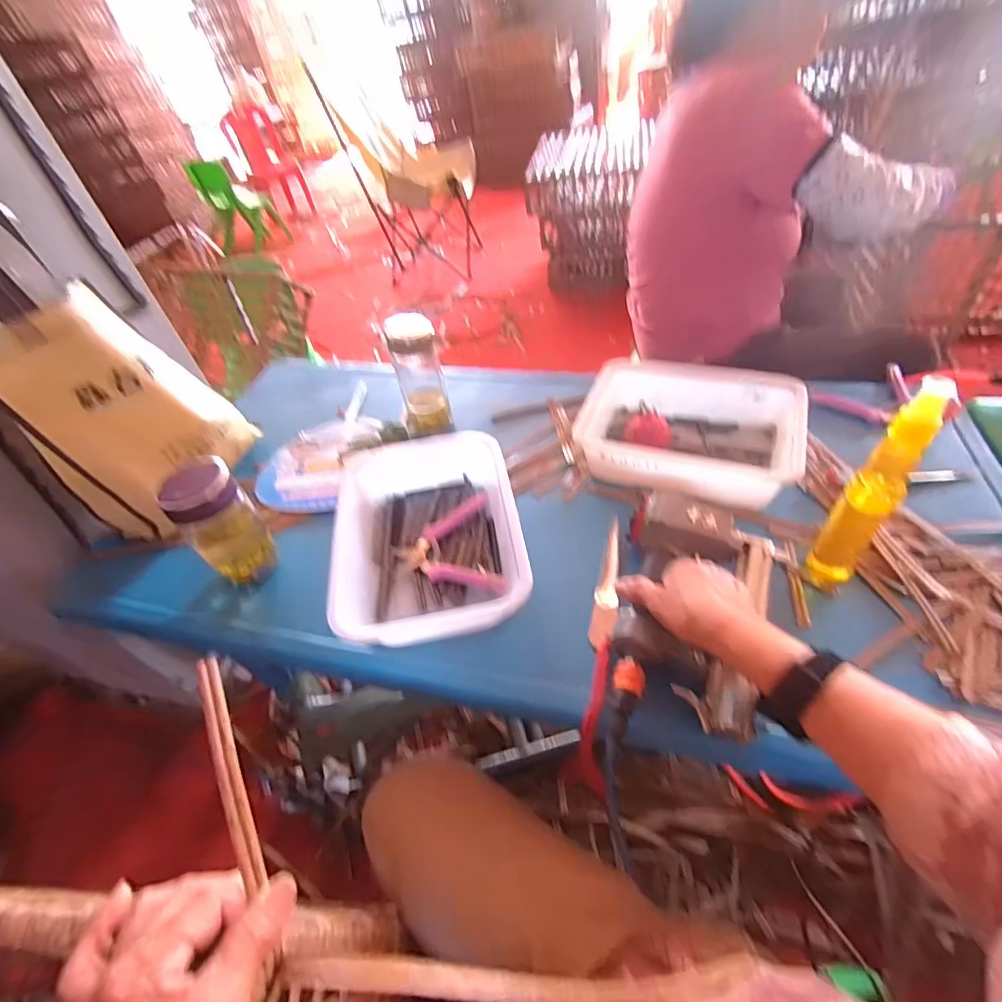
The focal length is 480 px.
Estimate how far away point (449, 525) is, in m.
0.586
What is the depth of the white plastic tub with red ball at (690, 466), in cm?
65.1
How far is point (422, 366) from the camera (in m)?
0.683
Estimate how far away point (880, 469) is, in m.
0.430
